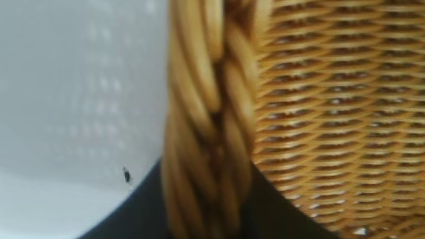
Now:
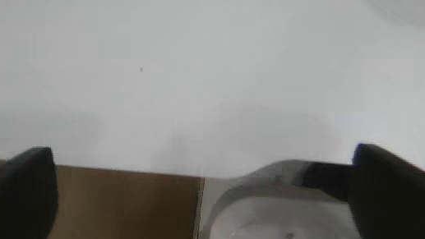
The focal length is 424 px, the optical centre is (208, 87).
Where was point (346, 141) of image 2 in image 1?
out of view
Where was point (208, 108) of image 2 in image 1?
out of view
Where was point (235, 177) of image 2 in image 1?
out of view
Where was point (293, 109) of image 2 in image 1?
out of view
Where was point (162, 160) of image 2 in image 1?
out of view
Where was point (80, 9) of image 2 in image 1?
out of view
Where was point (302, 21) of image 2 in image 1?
out of view
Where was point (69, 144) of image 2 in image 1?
out of view
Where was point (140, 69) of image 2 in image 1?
out of view
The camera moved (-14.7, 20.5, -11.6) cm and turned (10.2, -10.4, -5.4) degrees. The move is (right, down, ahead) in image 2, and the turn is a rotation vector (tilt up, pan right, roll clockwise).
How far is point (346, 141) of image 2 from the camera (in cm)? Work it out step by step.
Match in image 1: out of view, so can't triangulate
Depth by eye ≈ 34.6 cm
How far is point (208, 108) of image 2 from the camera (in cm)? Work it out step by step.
Match in image 1: out of view, so can't triangulate
Depth by eye ≈ 33.5 cm
